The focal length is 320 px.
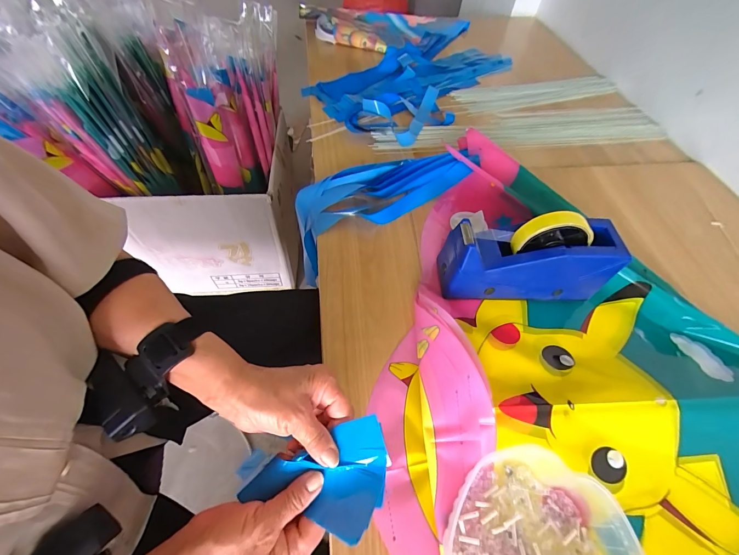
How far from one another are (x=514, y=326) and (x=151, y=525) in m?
0.46

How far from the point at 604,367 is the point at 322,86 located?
30.02 inches

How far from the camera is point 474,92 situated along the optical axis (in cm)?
77.5

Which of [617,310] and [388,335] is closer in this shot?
[388,335]

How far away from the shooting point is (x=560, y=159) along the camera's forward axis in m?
0.62

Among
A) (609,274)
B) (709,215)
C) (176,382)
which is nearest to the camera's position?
(176,382)

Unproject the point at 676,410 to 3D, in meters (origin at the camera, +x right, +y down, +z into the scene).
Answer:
(0.331, 0.143, 0.344)

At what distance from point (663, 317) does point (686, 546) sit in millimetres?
258

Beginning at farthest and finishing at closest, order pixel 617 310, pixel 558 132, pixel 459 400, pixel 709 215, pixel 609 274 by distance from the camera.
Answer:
pixel 558 132, pixel 709 215, pixel 617 310, pixel 609 274, pixel 459 400

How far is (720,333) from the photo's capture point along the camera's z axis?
0.41 meters

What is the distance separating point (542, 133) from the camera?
703 mm

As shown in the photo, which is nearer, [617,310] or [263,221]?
[617,310]

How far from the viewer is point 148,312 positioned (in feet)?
0.88

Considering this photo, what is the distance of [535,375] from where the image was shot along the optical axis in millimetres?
370

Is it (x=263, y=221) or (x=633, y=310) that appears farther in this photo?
(x=263, y=221)

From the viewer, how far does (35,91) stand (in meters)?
0.54

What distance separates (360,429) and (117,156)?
2.321ft

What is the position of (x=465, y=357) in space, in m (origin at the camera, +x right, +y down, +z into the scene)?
(0.101, 0.085, 0.336)

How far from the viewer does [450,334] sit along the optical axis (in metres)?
0.36

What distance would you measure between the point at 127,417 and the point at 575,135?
2.943ft

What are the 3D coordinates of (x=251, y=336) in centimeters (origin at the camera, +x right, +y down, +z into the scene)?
(-15.2, 7.6, 40.9)

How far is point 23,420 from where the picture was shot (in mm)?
183

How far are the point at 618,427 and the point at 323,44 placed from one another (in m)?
1.13
